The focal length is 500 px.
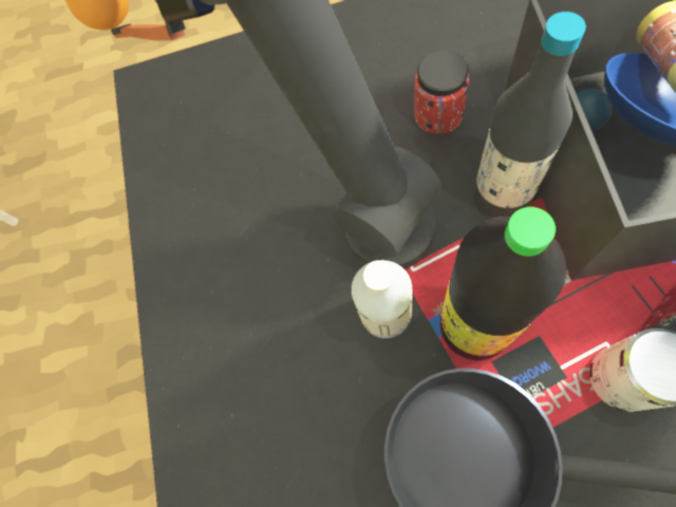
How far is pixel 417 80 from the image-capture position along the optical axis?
26.13 inches

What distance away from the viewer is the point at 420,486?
1.871 feet

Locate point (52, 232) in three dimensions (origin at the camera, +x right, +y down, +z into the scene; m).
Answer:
(-1.004, -0.072, 1.757)

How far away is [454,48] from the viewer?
78.2cm

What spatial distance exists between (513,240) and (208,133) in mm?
580

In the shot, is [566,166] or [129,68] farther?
[129,68]

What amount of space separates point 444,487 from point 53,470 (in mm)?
1366

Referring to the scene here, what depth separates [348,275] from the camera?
67.5cm

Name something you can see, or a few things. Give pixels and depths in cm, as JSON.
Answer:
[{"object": "bottle", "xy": [382, 298], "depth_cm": 51.8}, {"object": "can", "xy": [637, 371], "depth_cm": 48.5}]

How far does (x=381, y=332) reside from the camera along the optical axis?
0.605 metres

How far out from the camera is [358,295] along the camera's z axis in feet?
1.759

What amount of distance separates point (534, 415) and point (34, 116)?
212.1 cm

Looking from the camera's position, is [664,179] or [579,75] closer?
[664,179]

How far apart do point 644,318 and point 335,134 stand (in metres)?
0.442

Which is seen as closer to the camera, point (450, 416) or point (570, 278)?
point (450, 416)

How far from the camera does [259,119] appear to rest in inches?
30.84

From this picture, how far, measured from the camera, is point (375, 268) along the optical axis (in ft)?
1.655

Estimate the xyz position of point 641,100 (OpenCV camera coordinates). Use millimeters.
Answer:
(381, -191, 627)
